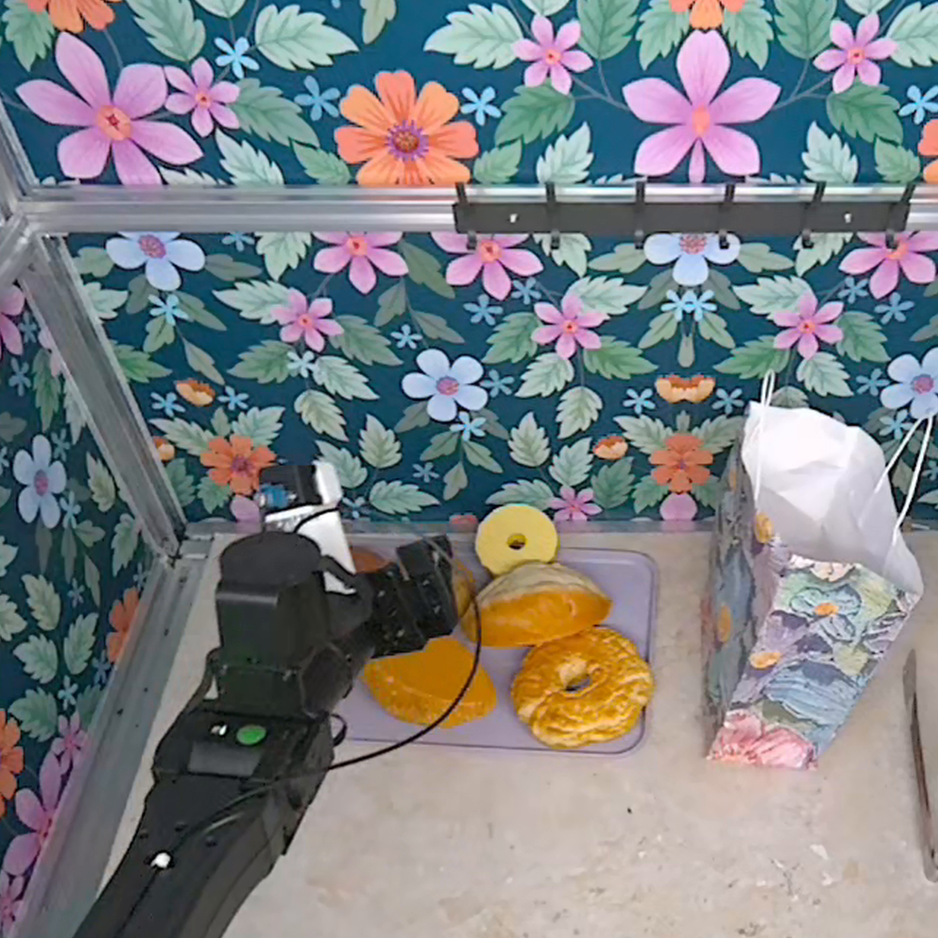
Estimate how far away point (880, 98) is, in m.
0.892
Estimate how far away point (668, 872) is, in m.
0.966
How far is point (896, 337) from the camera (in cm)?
108.3
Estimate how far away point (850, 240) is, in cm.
99.9
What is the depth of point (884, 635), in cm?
87.5
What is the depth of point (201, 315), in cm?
105.5
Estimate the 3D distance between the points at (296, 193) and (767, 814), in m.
0.704
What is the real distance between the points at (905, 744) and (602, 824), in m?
0.306
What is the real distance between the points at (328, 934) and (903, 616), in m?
0.556
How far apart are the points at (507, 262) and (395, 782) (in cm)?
50.8
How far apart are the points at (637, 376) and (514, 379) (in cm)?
12.8
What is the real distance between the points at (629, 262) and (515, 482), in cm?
29.9
